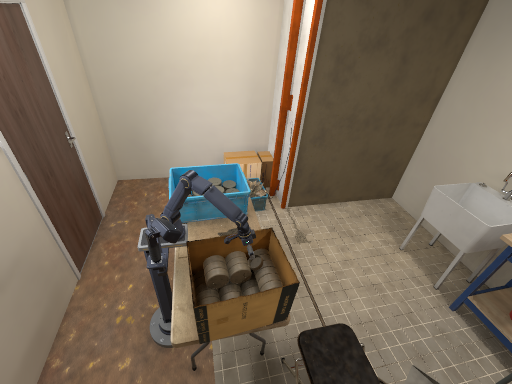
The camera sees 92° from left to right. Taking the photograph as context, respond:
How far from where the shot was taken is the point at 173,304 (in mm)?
1332

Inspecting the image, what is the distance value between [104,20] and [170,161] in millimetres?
1683

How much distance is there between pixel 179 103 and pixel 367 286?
295.2cm

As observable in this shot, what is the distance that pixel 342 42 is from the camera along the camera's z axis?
2.229 meters

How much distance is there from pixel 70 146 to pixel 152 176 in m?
1.363

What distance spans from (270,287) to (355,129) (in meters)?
2.238

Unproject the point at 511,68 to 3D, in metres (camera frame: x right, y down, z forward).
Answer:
(2.249, -1.087, 2.174)

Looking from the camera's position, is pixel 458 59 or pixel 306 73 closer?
pixel 306 73

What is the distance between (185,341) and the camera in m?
1.189

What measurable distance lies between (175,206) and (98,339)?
56.54 inches

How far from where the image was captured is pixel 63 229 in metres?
2.051

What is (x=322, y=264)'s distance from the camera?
255.7 cm

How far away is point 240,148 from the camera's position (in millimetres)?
3645

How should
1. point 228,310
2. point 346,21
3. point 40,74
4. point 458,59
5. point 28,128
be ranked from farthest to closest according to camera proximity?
1. point 458,59
2. point 346,21
3. point 40,74
4. point 28,128
5. point 228,310

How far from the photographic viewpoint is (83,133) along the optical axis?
2.544 m

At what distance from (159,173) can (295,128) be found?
2.109m

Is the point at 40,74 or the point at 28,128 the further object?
the point at 40,74

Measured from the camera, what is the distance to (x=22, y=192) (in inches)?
63.28

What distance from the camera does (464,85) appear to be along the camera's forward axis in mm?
2559

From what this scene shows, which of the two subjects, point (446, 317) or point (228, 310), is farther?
point (446, 317)

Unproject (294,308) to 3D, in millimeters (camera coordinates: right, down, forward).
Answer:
(335, 1014, 2149)

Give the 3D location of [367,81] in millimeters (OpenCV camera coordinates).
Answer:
(1128, -1118, 2499)

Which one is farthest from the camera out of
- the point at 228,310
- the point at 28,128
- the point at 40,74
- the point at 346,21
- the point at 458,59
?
the point at 458,59
